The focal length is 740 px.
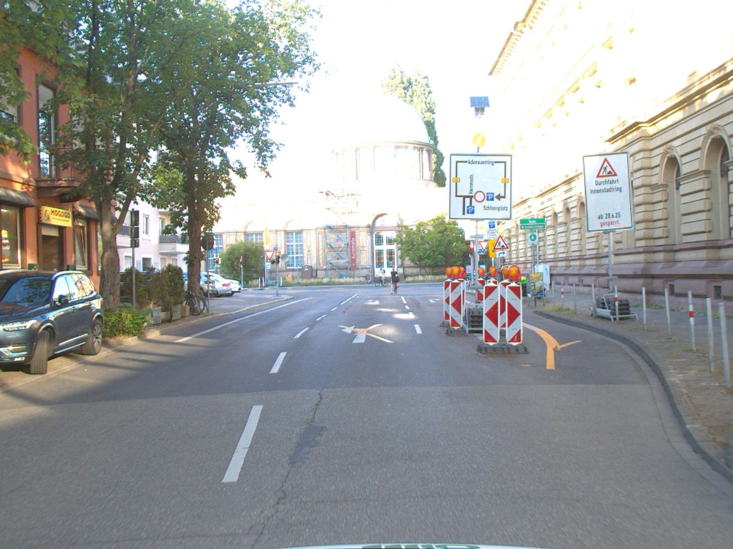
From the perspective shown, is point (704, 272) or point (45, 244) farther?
point (45, 244)

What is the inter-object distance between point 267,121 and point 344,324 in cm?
1004

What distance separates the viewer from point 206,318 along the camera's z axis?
2746 cm

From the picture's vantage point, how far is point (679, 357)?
1136 centimetres

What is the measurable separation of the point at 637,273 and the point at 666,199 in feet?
8.31

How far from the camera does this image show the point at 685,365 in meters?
10.5

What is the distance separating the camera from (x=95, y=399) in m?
9.86

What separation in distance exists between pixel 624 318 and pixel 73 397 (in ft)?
45.4

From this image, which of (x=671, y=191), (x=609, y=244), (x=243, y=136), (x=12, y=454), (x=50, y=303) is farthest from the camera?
(x=609, y=244)

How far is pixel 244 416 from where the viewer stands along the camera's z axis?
802 cm

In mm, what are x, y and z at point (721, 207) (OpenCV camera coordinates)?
(9451, -1717, 19502)

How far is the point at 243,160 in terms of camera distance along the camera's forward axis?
2755 centimetres

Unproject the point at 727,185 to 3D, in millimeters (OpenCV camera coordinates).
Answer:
(9569, -2263, 19415)

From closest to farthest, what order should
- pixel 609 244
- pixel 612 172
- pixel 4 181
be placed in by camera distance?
pixel 612 172
pixel 4 181
pixel 609 244

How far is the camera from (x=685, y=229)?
68.8 feet

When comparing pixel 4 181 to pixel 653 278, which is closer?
pixel 4 181

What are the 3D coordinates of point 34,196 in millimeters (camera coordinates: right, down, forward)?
(-10228, -2298, 22983)

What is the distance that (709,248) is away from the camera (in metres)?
19.6

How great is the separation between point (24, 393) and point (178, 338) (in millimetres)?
8666

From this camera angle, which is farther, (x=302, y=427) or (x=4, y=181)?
(x=4, y=181)

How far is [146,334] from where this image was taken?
20.3 metres

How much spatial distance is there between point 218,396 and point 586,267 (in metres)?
28.5

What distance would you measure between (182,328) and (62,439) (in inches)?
641
